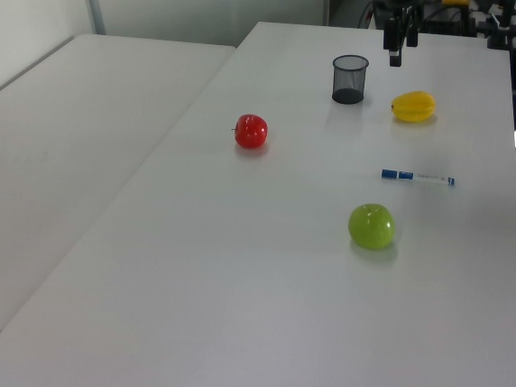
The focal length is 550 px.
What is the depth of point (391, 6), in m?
1.023
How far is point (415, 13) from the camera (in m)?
1.051
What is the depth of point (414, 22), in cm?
108.4
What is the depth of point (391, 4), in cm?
102.1
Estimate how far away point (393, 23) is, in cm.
100.5
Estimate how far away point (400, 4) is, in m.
1.011
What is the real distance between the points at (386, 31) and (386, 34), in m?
0.007
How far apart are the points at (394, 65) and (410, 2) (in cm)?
12.2
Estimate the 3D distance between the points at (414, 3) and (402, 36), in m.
0.063
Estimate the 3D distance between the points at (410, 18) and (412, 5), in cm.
2.9
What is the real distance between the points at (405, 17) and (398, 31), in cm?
4.1
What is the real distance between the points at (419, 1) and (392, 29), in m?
0.071
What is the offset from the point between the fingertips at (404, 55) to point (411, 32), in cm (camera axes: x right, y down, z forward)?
1.8, -4.8, 0.9
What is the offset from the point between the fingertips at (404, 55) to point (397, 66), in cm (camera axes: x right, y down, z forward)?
-2.7, 2.9, -3.9
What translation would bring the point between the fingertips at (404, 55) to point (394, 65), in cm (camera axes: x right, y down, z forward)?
-3.1, 2.7, -3.8
